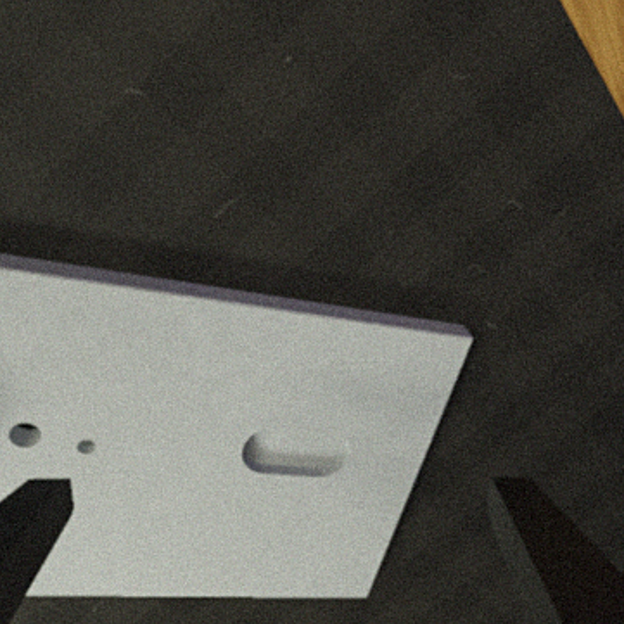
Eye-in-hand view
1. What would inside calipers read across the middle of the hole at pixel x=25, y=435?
0.008 m
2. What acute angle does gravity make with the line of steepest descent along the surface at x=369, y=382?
90 degrees
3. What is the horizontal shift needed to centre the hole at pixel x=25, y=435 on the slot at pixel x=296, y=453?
0.077 m
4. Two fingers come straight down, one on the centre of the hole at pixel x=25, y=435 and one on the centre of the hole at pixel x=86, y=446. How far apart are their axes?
0.016 m
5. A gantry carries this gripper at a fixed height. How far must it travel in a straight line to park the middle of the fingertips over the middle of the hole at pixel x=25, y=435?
0.066 m
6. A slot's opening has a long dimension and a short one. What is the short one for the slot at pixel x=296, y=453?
0.017 m
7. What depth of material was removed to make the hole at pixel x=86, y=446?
0.004 m
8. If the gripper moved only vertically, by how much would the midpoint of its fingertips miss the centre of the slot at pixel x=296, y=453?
0.053 m
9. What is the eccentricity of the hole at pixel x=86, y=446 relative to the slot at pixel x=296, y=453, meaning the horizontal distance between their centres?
0.061 m
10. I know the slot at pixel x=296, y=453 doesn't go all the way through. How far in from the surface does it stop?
0.005 m
